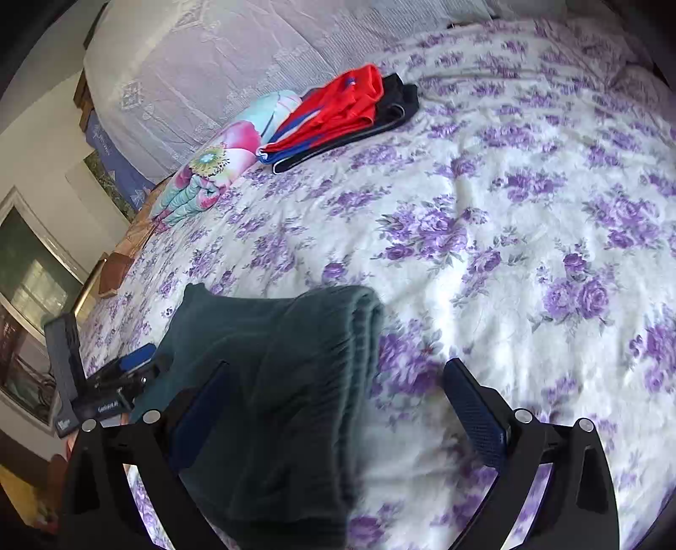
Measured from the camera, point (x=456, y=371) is 9.6 centimeters away.
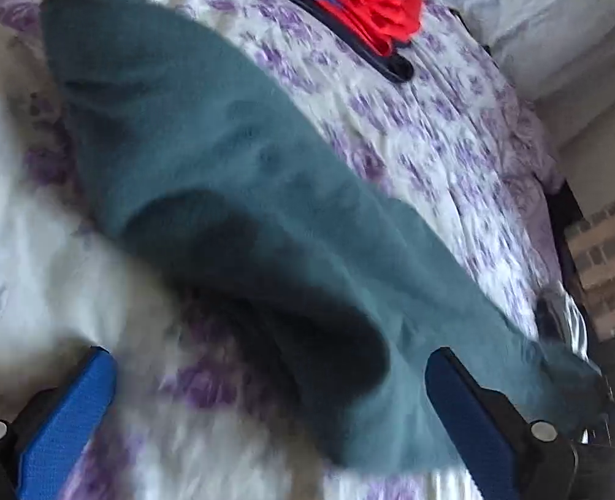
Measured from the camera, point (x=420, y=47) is 56.3 centimeters away.
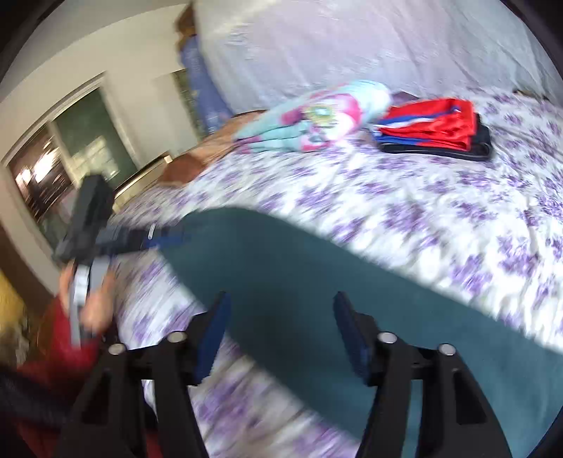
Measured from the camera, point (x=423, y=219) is 22.0 centimeters away.
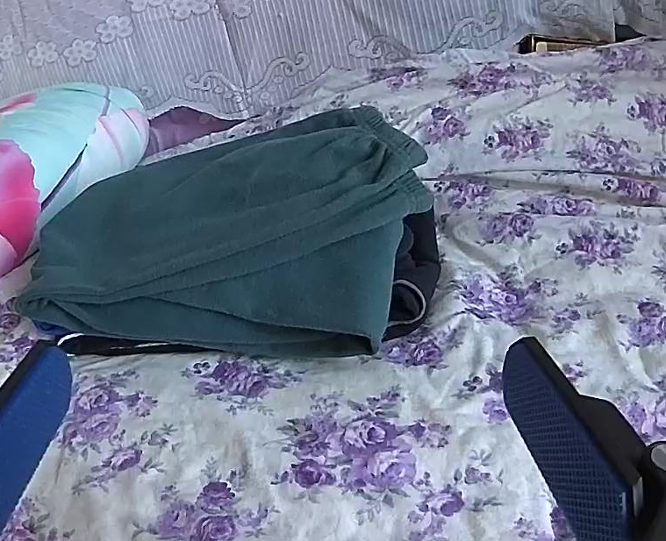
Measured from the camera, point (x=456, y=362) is 30.1 centimeters away.
